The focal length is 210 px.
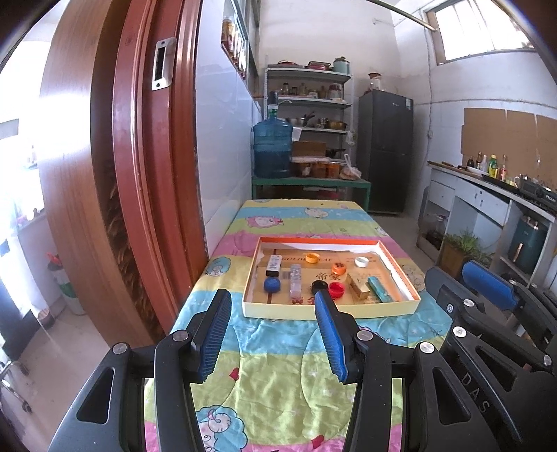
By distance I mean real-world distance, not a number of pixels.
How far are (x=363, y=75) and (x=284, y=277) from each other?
9.830 ft

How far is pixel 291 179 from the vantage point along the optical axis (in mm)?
1356

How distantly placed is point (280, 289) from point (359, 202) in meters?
2.48

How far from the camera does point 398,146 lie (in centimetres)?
201.1

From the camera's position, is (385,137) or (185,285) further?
(385,137)

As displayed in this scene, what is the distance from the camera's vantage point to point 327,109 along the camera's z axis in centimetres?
228.1

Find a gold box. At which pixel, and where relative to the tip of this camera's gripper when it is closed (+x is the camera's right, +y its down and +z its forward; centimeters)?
(359, 288), offset (15.2, 5.4, 22.4)

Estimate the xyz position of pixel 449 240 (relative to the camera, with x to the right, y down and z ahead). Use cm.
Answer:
(127.0, 1.1, 118.1)

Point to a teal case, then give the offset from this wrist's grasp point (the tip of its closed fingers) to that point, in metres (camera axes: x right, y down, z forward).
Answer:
(380,289), offset (0.198, 0.059, 0.227)

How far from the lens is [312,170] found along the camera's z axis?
1414 mm

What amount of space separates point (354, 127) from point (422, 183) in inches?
42.22

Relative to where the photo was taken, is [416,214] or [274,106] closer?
[274,106]

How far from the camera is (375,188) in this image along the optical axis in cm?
224.8

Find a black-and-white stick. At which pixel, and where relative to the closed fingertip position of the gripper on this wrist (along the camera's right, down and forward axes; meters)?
[272, 263], offset (-0.004, 0.015, 0.303)

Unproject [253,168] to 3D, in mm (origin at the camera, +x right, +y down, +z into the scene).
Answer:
(-145, -476, 1398)

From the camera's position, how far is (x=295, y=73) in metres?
1.95

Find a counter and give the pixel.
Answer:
(487, 195)

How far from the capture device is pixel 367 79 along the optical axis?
2.06 metres

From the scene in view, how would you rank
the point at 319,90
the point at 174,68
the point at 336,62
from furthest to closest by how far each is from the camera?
the point at 319,90, the point at 336,62, the point at 174,68

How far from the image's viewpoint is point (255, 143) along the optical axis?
131.1 cm

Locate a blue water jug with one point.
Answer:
(272, 150)

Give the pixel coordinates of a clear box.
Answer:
(295, 280)

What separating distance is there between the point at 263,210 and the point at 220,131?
34.8cm
